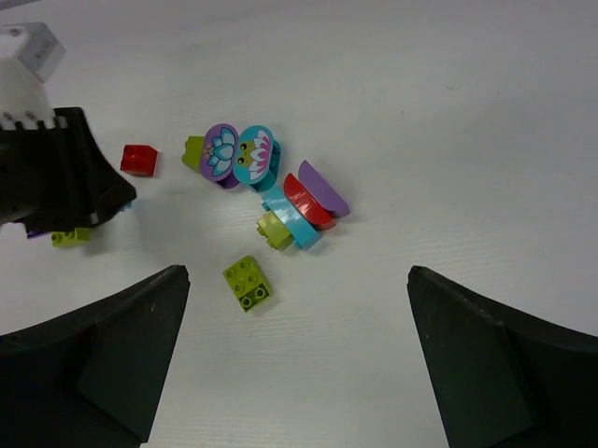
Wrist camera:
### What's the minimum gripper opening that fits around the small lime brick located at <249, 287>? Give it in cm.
Close to 3.4 centimeters.

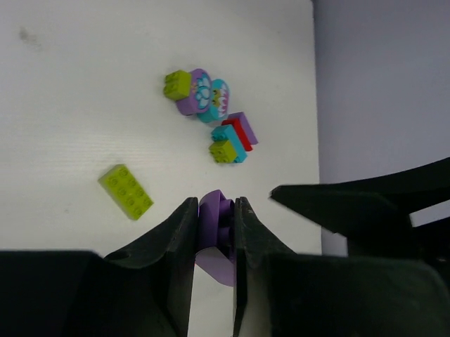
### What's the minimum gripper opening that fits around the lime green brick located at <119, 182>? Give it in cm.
Close to 3.3 centimeters.

